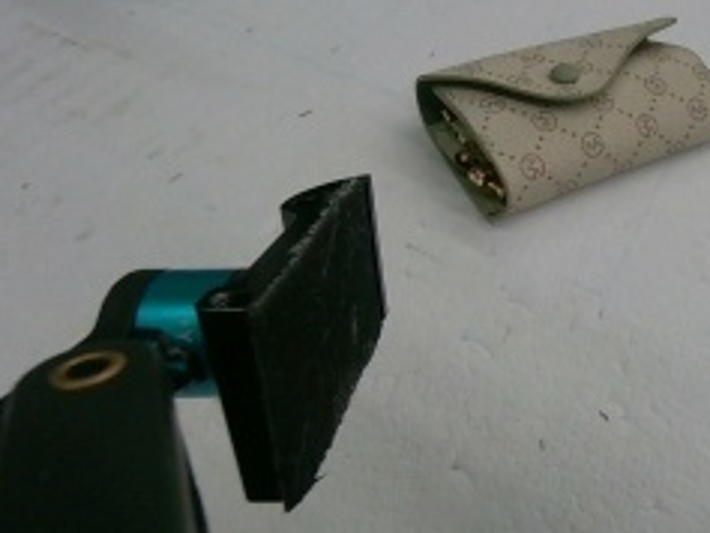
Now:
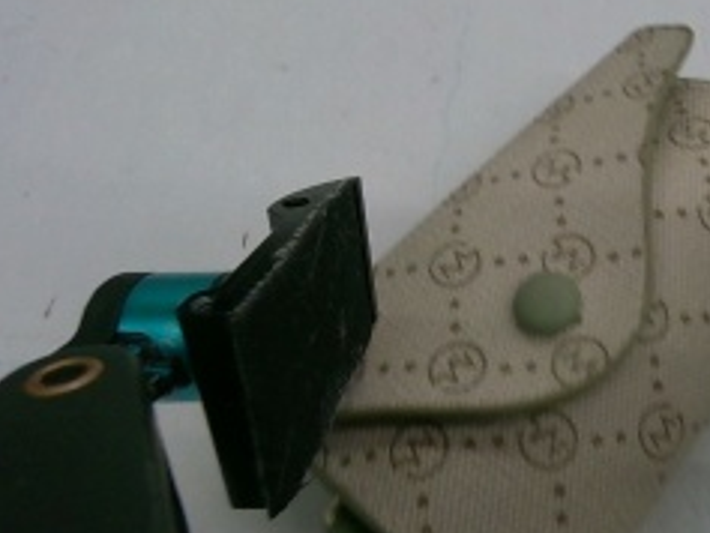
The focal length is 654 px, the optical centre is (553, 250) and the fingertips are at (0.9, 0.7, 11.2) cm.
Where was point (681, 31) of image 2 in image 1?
[670, 18]
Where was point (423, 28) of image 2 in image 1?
[554, 6]
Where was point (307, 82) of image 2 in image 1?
[486, 10]
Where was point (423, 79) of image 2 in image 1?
[544, 25]
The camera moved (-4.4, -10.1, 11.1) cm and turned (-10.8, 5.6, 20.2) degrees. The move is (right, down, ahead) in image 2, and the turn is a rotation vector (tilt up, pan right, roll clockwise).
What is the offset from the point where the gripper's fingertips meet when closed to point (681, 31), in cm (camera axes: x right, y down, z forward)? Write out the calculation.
Match in image 1: (670, 18)
Lens distortion: small
With the camera's turn undone = (670, 18) rotated by (10.8, -5.6, -20.2) degrees = (497, -146)
Disparity in x = 497 - 681 = -184 px
Pixels from centre = 497 - 553 = -56 px
Depth = (focal length · move right - pixels from centre · move ahead) / disparity = (654 · (-4.4) - (-56) · 11.1) / (-184) = (-2877.6 - (-621.6)) / (-184) = -2256 / (-184) = 12.3 cm
Right of the camera = (x - centre x) · depth / focal length = (681 - 553) · 12.3 / 654 = 2.4 cm
Down from the camera = (y - centre y) · depth / focal length = (31 - 250) · 12.3 / 654 = -4.1 cm
Offset = (right, down, depth) - fingertips = (2.4, -4.1, 12.3) - (0.9, 0.7, 11.2) = (1.5, -4.8, 1.1) cm
Between the fingers? no
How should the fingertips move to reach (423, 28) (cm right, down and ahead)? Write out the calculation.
Match in image 1: (554, 6)
Lens distortion: small
With the camera's turn undone = (554, 6) rotated by (10.8, -5.6, -20.2) degrees = (371, -120)
Disparity in y = -120 - 28 = -148 px
Pixels from centre = -120 - 250 = -370 px
Depth = (focal length · move down - pixels from centre · move ahead) / disparity = (654 · (-10.1) - (-370) · 11.1) / (-148) = (-6605.4 - (-4107)) / (-148) = -2498.4 / (-148) = 16.9 cm
Right of the camera = (x - centre x) · depth / focal length = (423 - 553) · 16.9 / 654 = -3.4 cm
Down from the camera = (y - centre y) · depth / focal length = (28 - 250) · 16.9 / 654 = -5.7 cm
Offset = (right, down, depth) - fingertips = (-3.4, -5.7, 16.9) - (0.9, 0.7, 11.2) = (-4.3, -6.4, 5.7) cm
Between the fingers? no
